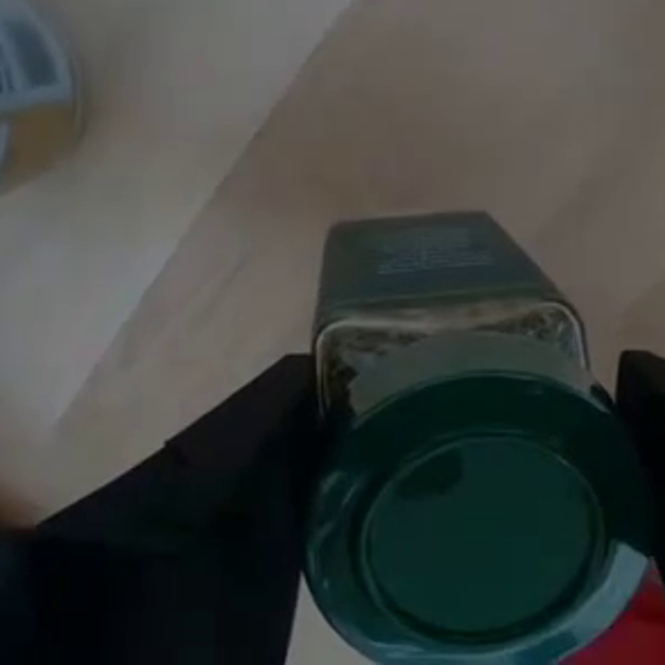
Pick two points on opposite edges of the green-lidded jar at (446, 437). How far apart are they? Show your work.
Real size ~ 3.4 cm
Opposite edges: (338, 437), (627, 437)
Apparent size = 627 - 338 = 289 px
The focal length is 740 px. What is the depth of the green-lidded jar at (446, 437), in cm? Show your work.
Depth = focal length * real size / apparent size = 740 * 3.4 / 289 = 8.7 cm
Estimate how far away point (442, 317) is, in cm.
10.7
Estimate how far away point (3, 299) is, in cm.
22.3
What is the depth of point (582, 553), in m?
0.089
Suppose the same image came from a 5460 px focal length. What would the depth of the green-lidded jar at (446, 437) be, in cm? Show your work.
Depth = focal length * real size / apparent size = 5460 * 3.4 / 289 = 64.2 cm
